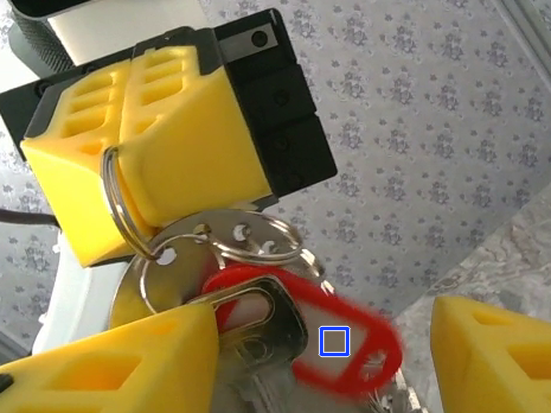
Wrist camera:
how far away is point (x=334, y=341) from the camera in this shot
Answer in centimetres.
10.0
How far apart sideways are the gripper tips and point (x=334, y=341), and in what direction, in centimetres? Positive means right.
0.3
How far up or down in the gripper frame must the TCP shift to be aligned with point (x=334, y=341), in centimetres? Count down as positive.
1.0
